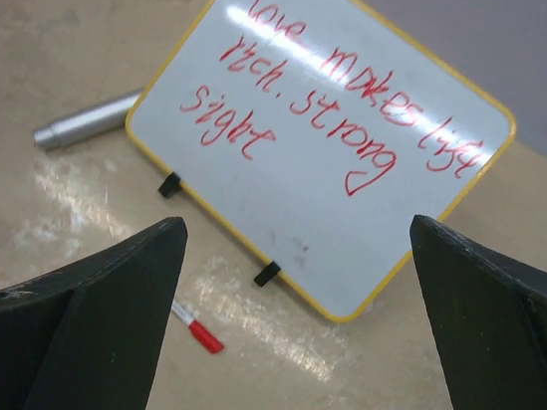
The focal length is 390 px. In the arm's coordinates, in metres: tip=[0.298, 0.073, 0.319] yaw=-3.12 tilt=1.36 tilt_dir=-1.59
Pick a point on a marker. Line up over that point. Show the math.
Marker: pixel (203, 335)
Spot straight below the gripper: (245, 323)
Gap right in the picture ~ -0.042 m
Gap up in the picture ~ -0.014 m
Picture right, in the arm's axes = (cos(yaw), sin(yaw)) = (cos(-3.12), sin(-3.12)) = (-1.000, -0.022)
Picture up, in the arm's axes = (-sin(yaw), cos(yaw)) = (0.022, -1.000)
Move = gap right * picture right + gap up * picture up = -0.042 * (-1.000, -0.022) + (-0.014) * (0.022, -1.000) = (0.042, 0.015) m
Target = tip + move = (0.298, 0.073) + (0.042, 0.015) = (0.340, 0.088) m
Distance to move = sqrt(0.042**2 + 0.015**2) = 0.045 m
Lined up before moving (within 0.02 m)? 0.045 >= 0.02, so no
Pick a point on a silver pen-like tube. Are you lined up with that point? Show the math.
Silver pen-like tube: pixel (72, 128)
Spot straight below the gripper: (245, 323)
Gap right in the picture ~ -0.214 m
Gap up in the picture ~ 0.203 m
Picture right, in the arm's axes = (cos(yaw), sin(yaw)) = (cos(-3.12), sin(-3.12)) = (-1.000, -0.022)
Picture up, in the arm's axes = (-sin(yaw), cos(yaw)) = (0.022, -1.000)
Move = gap right * picture right + gap up * picture up = -0.214 * (-1.000, -0.022) + 0.203 * (0.022, -1.000) = (0.218, -0.198) m
Target = tip + move = (0.298, 0.073) + (0.218, -0.198) = (0.516, -0.125) m
Distance to move = sqrt(0.218**2 + (-0.198)**2) = 0.294 m
Lined up (within 0.02 m)? 0.294 >= 0.02, so no
